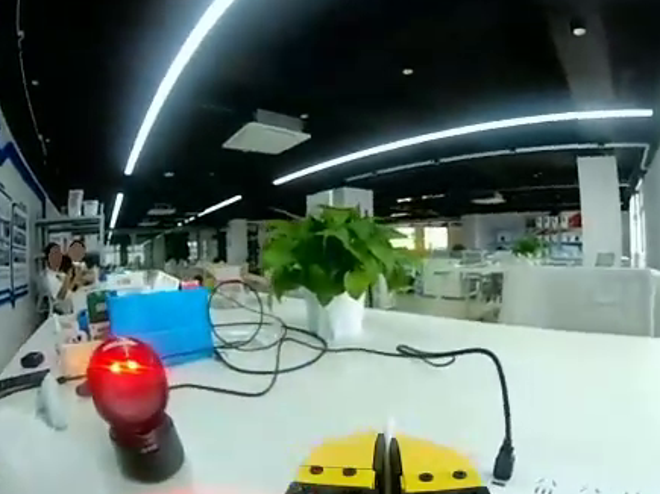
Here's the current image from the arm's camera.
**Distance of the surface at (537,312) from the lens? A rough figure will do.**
~0.73 m.

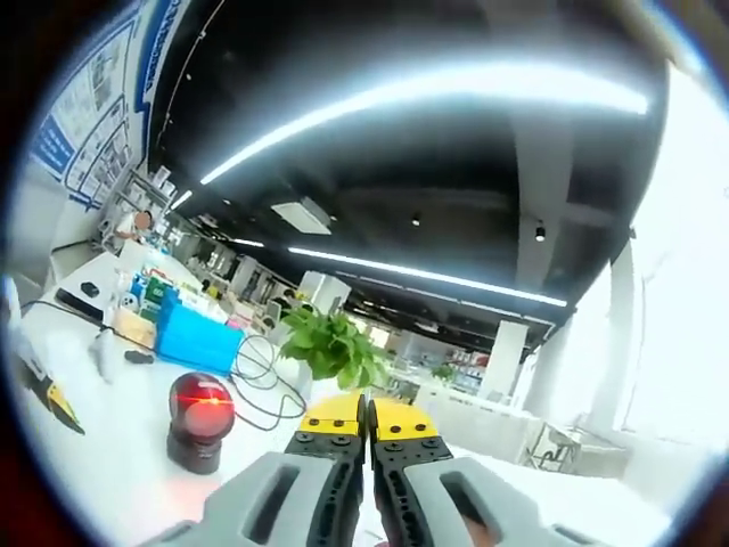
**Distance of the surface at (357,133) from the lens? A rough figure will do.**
~2.18 m.

